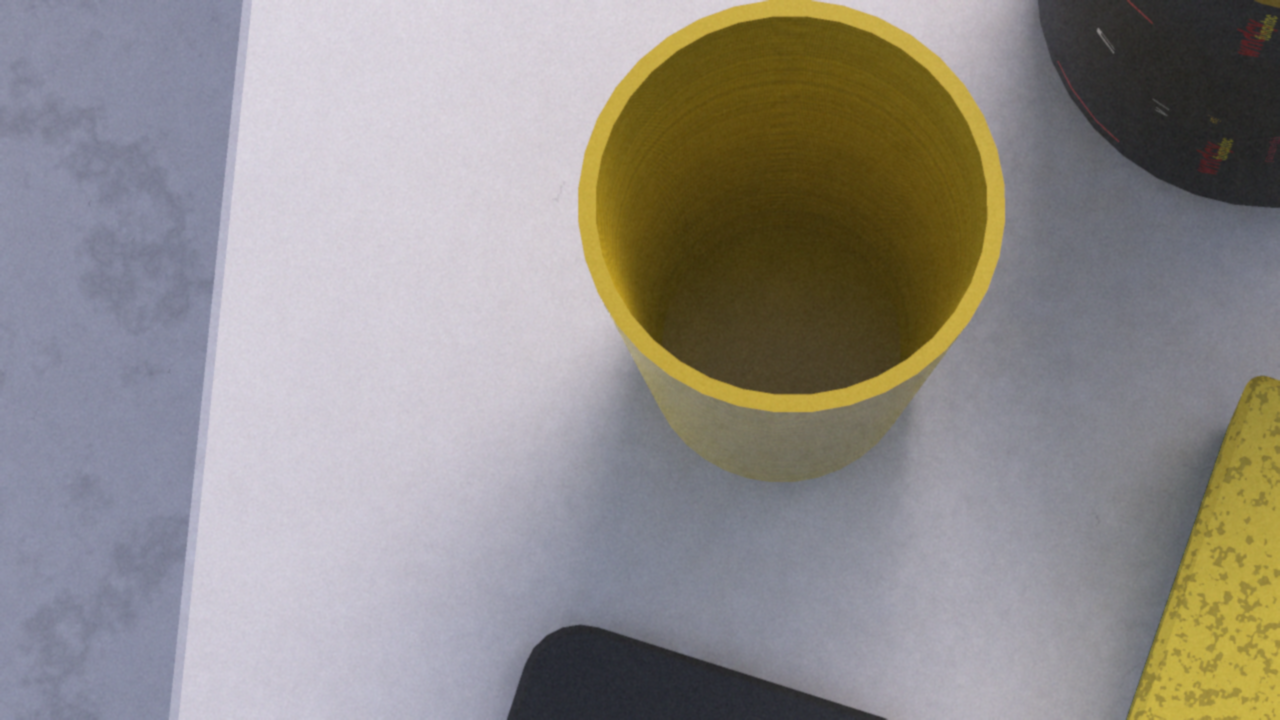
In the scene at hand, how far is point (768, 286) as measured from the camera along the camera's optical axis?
1027mm

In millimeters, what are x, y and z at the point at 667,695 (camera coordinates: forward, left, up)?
(1005, -5, -62)

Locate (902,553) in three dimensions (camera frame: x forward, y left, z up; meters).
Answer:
(1.019, -0.049, -0.036)

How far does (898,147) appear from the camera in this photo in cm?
96.8

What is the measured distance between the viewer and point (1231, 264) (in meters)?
1.031

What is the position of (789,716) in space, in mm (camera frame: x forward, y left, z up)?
(1004, -27, -65)

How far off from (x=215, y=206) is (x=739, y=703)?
838 millimetres

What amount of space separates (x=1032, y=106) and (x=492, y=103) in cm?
10.3

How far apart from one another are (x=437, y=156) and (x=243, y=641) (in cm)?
10.0

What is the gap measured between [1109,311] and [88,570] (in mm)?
812

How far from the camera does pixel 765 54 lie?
947 mm

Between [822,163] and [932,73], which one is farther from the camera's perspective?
[822,163]

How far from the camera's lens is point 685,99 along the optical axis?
952 millimetres

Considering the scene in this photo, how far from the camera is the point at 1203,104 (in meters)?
0.974

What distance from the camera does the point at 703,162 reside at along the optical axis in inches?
38.76

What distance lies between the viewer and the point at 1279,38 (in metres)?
0.925

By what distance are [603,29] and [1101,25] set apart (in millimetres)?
110

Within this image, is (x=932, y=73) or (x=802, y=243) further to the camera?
(x=802, y=243)

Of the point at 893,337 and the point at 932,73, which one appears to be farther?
the point at 893,337

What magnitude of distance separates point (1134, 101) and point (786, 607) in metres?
0.114

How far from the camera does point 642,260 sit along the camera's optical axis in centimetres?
98.7
